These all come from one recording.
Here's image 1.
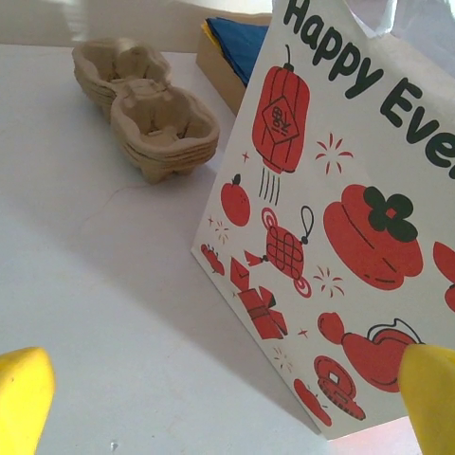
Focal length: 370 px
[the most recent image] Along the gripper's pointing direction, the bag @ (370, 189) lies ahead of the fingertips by 3.9 inches.
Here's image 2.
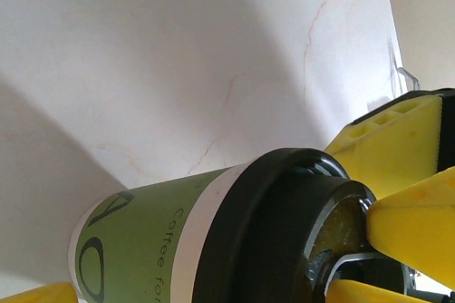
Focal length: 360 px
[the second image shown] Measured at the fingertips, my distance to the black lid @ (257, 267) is 0.7 inches.
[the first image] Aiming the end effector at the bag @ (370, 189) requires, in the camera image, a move up.
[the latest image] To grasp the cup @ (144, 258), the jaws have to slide left.
